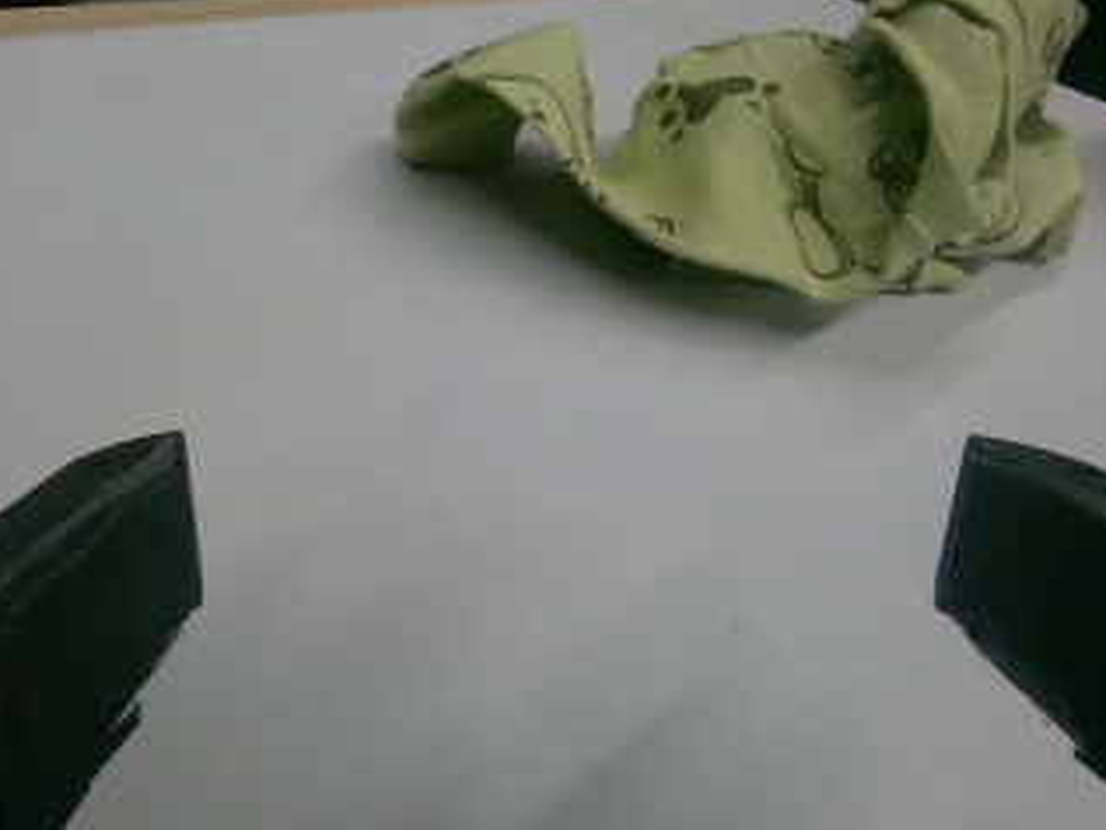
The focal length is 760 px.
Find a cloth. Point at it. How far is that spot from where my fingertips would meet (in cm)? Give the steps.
Where the fingertips would meet: pixel (565, 460), depth ≈ 11.4 cm
Cloth: pixel (789, 162), depth ≈ 26.2 cm
Ahead = object depth - fingertip depth = 26.2 - 11.4 = 14.8 cm
Right of the fingertips ≈ 9.0 cm
Down from the fingertips ≈ -9.3 cm
Straight-line distance = √(ahead² + right² + down²) = √(14.8² + 9.0² + (-9.3)²) = 19.7 cm
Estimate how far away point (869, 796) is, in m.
0.155
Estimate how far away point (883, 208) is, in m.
0.251
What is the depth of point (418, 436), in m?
0.203
